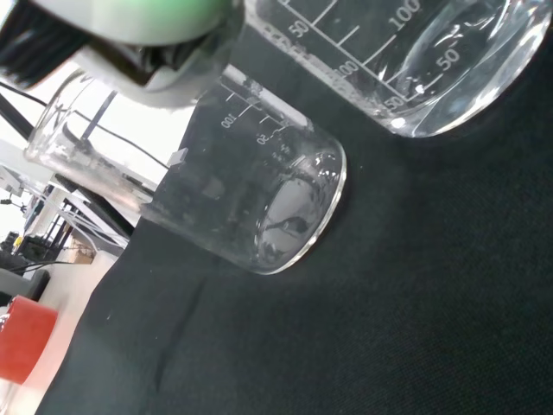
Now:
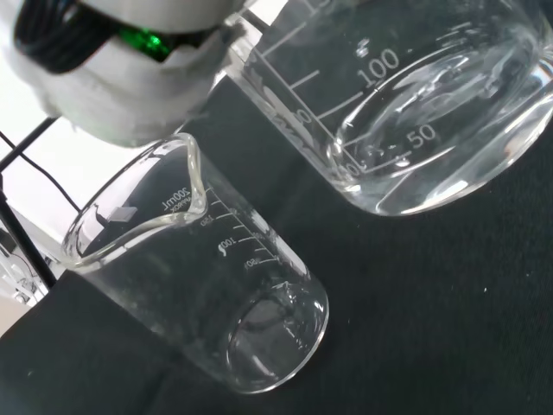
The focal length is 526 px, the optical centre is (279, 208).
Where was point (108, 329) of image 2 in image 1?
[166, 258]
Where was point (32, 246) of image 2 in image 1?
[119, 216]
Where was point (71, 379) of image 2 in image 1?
[139, 310]
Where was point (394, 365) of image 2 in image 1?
[410, 194]
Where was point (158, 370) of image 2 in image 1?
[203, 278]
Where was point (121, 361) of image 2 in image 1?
[175, 281]
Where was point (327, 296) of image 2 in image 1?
[345, 152]
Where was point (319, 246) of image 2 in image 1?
[337, 111]
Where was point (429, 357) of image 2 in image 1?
[446, 172]
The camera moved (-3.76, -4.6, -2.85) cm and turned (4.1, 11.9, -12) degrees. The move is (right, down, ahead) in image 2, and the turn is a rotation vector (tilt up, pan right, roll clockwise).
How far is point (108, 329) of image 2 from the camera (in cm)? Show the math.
Same point in image 1: (166, 258)
Lens distortion: small
Corrected for the turn = (166, 258) rotated by (-4.1, -11.9, 12) degrees = (31, 262)
Disparity in x = 31 − 108 = -77 px
Pixels from centre = 31 − 279 = -248 px
Depth = (focal length × move right − pixels from centre × move ahead) ÷ disparity = (526 × (-3.76) − (-248) × (-2.85)) ÷ (-77) = (-1977.76 − 706.8) ÷ (-77) = -2684.56 ÷ (-77) = 34.9 cm
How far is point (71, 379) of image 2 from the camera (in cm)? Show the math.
Same point in image 1: (139, 310)
Lens distortion: small
Corrected for the turn = (139, 310) rotated by (-4.1, -11.9, 12) degrees = (-14, 313)
Disparity in x = -14 − 71 = -85 px
Pixels from centre = -14 − 279 = -293 px
Depth = (focal length × move right − pixels from centre × move ahead) ÷ disparity = (526 × (-3.76) − (-293) × (-2.85)) ÷ (-85) = (-1977.76 − 835.05) ÷ (-85) = -2812.81 ÷ (-85) = 33.1 cm
